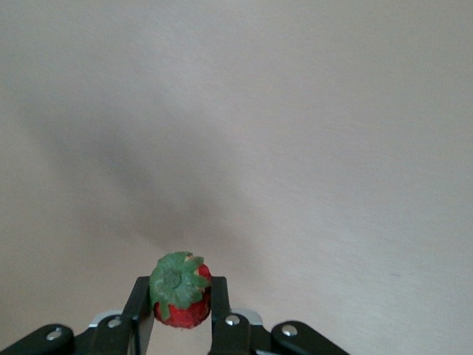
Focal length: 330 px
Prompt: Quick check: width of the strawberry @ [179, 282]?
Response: Maybe 2.6 cm.

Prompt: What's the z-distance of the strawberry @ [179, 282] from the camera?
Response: Close to 14.0 cm.

